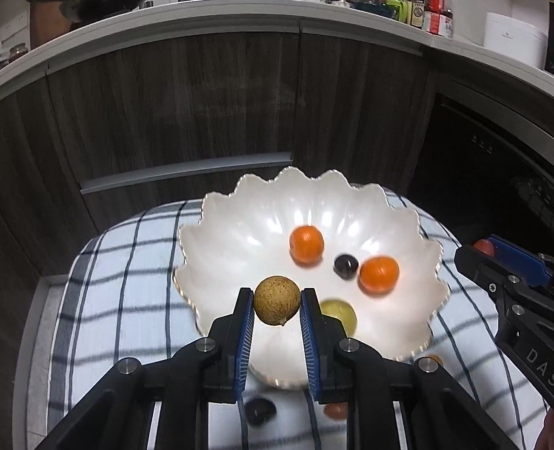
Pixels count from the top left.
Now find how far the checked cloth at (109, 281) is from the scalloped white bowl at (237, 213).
The Euclidean distance from the scalloped white bowl at (237, 213) to the checked cloth at (109, 281) measures 190 mm.
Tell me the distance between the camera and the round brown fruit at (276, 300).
Seen from the camera, the round brown fruit at (276, 300) lies at a depth of 113 mm.
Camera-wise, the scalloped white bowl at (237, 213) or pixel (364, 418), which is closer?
Of the scalloped white bowl at (237, 213) and pixel (364, 418), the lower depth value goes to pixel (364, 418).
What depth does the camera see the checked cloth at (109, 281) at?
The range from the camera to the checked cloth at (109, 281) is 276 mm.
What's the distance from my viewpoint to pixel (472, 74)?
Measured from the camera, pixel (472, 74) is 421 mm away.
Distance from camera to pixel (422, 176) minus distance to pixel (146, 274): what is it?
The extra depth of pixel (422, 176) over pixel (146, 274) is 412 mm.
